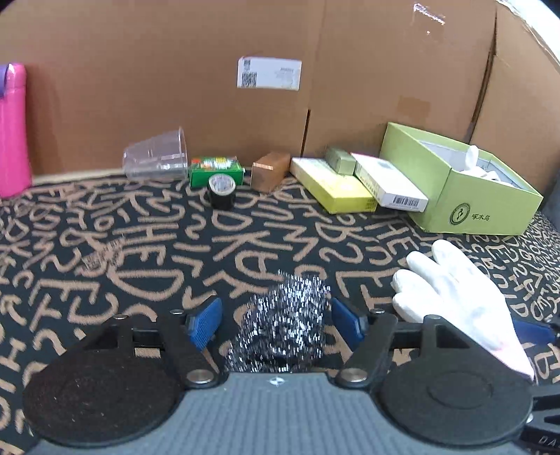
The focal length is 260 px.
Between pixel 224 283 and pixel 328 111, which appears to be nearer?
pixel 224 283

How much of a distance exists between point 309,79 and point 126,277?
31.2 centimetres

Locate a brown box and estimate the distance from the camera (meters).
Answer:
[268, 169], 0.282 meters

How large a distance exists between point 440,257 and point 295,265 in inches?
5.10

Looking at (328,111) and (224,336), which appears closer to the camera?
(224,336)

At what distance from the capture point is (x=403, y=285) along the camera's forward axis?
170mm

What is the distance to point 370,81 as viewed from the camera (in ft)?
0.98

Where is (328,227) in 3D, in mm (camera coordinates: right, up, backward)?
(53, 8, -257)

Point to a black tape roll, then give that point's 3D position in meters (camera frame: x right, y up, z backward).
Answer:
(222, 190), at (-0.056, 0.046, -0.256)

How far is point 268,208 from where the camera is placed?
0.892 feet

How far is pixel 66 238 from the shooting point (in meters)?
0.19

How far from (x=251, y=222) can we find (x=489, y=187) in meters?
0.30

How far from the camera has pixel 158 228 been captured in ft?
0.74

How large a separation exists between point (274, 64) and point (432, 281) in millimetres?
301

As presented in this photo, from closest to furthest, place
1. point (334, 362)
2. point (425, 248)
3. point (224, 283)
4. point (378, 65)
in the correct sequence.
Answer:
point (334, 362) < point (224, 283) < point (425, 248) < point (378, 65)

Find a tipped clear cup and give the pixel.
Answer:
[158,157]

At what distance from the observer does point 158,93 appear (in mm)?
272

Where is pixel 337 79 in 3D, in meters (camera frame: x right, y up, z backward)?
(0.083, 0.212, -0.294)

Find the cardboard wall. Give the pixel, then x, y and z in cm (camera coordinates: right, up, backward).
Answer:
(174, 69), at (-13.0, 21.0, -25.7)

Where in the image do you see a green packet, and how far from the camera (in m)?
(215, 168), 0.294 m

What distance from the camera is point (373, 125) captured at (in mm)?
345

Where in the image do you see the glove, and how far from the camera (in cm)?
(455, 289), 15.6 cm

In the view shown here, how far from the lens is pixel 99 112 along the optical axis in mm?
267
